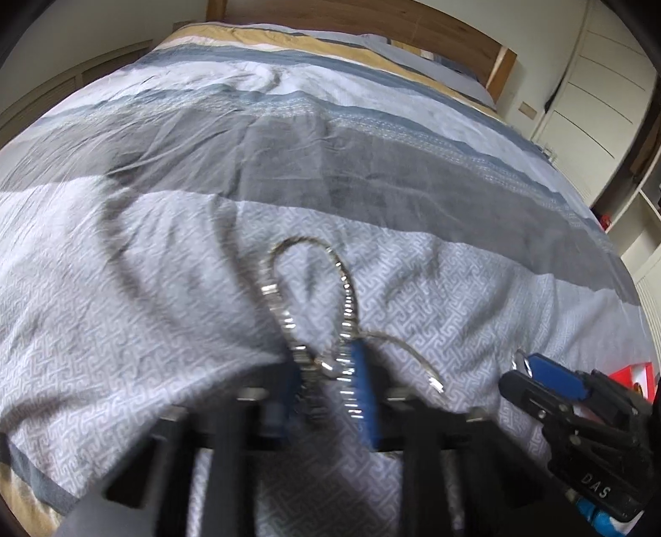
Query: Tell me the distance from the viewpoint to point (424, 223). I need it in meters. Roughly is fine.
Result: Estimated at 0.17 meters.
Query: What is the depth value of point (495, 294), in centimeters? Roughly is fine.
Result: It's 15 centimeters away.
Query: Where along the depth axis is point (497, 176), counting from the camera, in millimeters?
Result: It's roughly 303 millimeters from the lens.
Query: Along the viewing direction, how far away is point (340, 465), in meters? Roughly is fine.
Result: That's 0.08 meters.
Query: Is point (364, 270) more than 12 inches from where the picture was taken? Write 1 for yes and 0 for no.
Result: 0
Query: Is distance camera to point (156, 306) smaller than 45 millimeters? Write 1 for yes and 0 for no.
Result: 0
